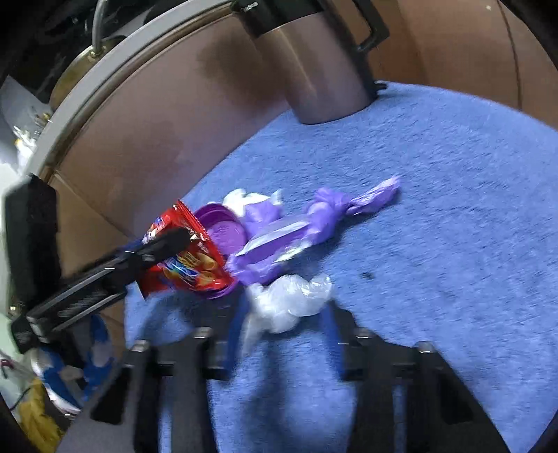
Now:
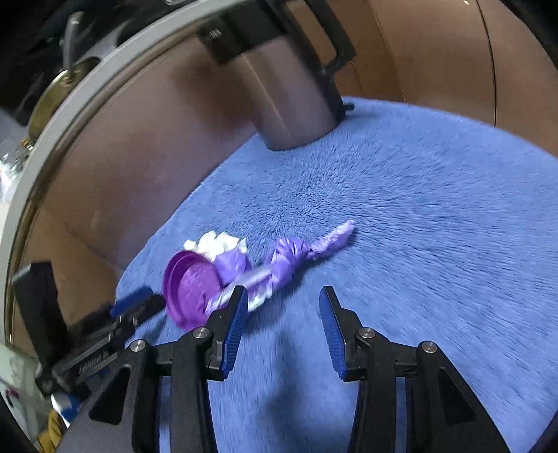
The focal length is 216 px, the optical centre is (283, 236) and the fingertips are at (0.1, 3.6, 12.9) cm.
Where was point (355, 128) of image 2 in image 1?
[390, 105]
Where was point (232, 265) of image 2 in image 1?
[262, 217]
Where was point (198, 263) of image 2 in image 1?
[222, 223]
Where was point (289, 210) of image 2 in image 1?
[325, 173]
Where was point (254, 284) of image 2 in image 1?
[289, 233]
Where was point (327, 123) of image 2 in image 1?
[361, 100]
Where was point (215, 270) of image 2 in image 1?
[241, 227]
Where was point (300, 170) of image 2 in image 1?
[334, 139]
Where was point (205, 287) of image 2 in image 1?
[226, 246]
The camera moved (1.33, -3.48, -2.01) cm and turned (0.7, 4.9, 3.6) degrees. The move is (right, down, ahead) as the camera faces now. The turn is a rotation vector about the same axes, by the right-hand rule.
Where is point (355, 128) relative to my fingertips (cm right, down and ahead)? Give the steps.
Same point in image 1: (390, 105)
Lens distortion: too large to triangulate
Depth by eye ≈ 26.7 cm
Right of the camera ≈ 10.3 cm
Down from the camera ≈ -15.4 cm
From the fingertips = (right, down, depth) - fingertips = (10.3, -15.4, 26.7) - (0.1, 3.6, 12.9) = (10.2, -19.0, 13.8) cm
If I closed now, would that point be between the fingertips? no
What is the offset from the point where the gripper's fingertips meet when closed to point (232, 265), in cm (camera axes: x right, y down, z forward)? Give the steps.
Same point in image 1: (262, 217)
Lens distortion: small
Corrected for the turn = (262, 217) rotated by (-0.7, -4.9, -3.6) degrees = (242, 221)
Parallax in y = 221 - 265 = -44 px
Pixels from centre = 221 - 236 = -15 px
Depth = (focal length × move down - pixels from centre × move ahead) / parallax = (216 × (-3.48) - (-15) × (-2.01)) / (-44) = (-751.68 - 30.15) / (-44) = -781.83 / (-44) = 17.8 cm
Right of the camera = (x - centre x) × depth / focal length = (232 - 283) × 17.8 / 216 = -4.2 cm
Down from the camera = (y - centre y) × depth / focal length = (265 - 236) × 17.8 / 216 = 2.4 cm
From the fingertips = (right, down, depth) - fingertips = (-4.2, 2.4, 17.8) - (0.1, 3.6, 12.9) = (-4.3, -1.2, 4.9) cm
If I closed now, would that point be between the fingertips? no
